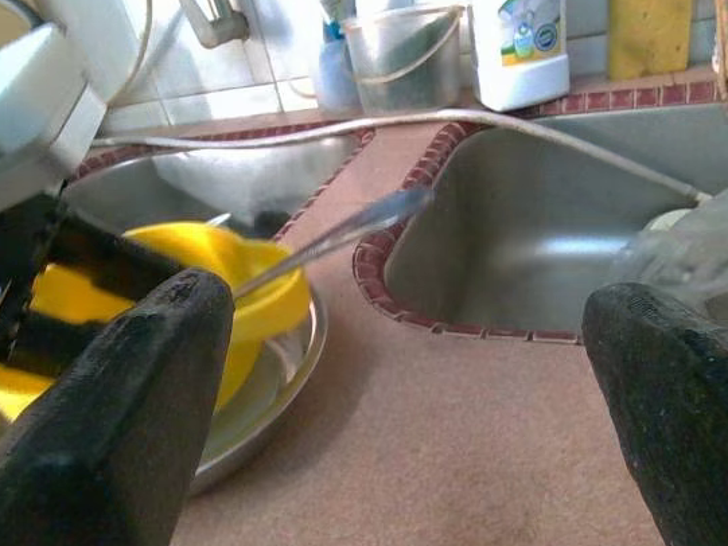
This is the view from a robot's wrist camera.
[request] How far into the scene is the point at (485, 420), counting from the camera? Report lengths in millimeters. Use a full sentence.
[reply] The z-distance from the camera to the point at (485, 420) is 196 mm.
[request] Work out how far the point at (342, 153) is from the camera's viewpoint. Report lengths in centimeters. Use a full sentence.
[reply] From the viewpoint of this photo, the point at (342, 153) is 55.9 cm away.
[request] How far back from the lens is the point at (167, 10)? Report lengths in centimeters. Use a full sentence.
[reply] From the viewpoint of this photo, the point at (167, 10) is 65.5 cm away.
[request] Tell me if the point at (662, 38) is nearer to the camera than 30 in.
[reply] Yes
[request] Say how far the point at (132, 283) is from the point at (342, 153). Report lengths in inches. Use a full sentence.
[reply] Going straight from the point at (132, 283) to the point at (342, 153) covers 14.9 in.
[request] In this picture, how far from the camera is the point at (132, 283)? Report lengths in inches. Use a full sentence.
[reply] The point at (132, 283) appears at a camera distance of 8.2 in.
